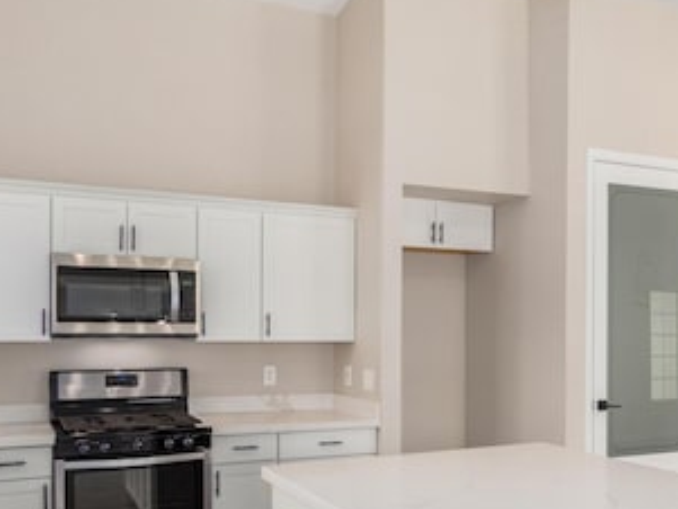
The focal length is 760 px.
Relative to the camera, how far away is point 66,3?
167 inches

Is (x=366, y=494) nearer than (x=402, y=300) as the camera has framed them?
Yes

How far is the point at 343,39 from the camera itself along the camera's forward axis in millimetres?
4815

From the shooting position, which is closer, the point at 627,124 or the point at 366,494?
the point at 366,494

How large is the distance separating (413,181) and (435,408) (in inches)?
60.9

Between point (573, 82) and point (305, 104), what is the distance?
5.19 feet

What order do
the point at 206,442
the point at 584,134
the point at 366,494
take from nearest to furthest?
the point at 366,494, the point at 206,442, the point at 584,134

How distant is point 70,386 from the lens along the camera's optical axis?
3.96 m

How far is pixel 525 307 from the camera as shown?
15.0 ft

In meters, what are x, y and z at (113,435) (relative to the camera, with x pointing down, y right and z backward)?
(0.86, -1.06, -3.52)

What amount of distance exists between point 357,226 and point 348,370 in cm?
86

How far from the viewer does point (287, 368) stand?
4606mm

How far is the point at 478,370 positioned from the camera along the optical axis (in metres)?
4.91

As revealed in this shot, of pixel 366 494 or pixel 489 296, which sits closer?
pixel 366 494

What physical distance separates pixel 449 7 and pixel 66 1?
2.11 metres

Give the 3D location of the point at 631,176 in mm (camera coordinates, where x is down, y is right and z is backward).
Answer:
(-450, 1743, -4611)

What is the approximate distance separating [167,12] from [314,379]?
7.57 feet

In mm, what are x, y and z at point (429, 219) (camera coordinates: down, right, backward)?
(-198, 541, -4618)

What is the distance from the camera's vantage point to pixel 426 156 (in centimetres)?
434

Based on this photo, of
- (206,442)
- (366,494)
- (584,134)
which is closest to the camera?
(366,494)

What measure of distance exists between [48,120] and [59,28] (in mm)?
503

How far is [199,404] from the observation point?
435cm

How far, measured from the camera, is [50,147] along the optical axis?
4153mm
